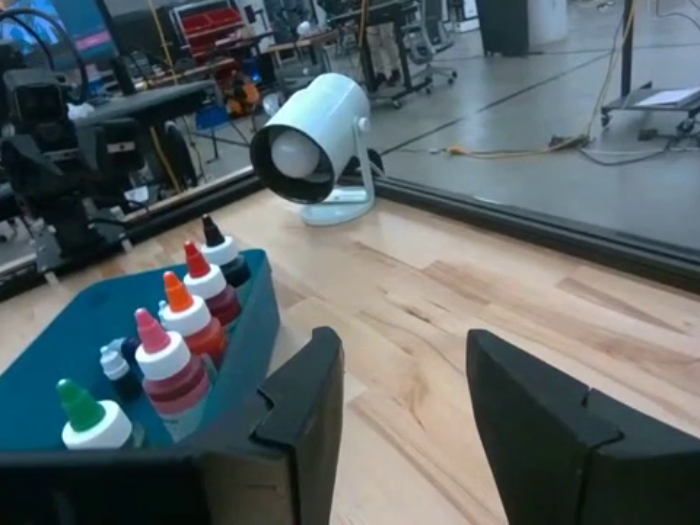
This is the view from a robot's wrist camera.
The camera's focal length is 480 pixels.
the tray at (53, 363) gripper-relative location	25.9 cm to the left, 15.1 cm down, 23.0 cm forward
